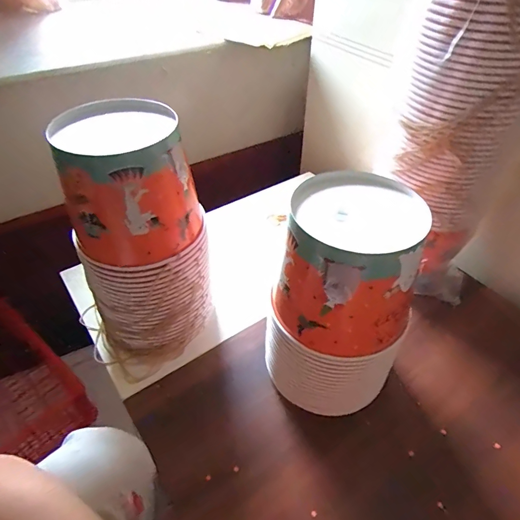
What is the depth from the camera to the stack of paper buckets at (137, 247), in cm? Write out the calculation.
Edges: (101, 100), (173, 357)
True size across the line of sight ~ 33.7 cm
Size in pixels = sqrt((173 - 101)**2 + (357 - 100)**2) = 267 px
Focal length ~ 380 px
Distance = focal length * true size / size in pixels = 380 * 33.7 / 267 = 48.0 cm
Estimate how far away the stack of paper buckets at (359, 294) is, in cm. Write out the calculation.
Edges: (370, 173), (314, 414)
True size across the line of sight ~ 28.5 cm
Size in pixels = sqrt((370 - 314)**2 + (414 - 173)**2) = 247 px
Distance = focal length * true size / size in pixels = 380 * 28.5 / 247 = 43.8 cm
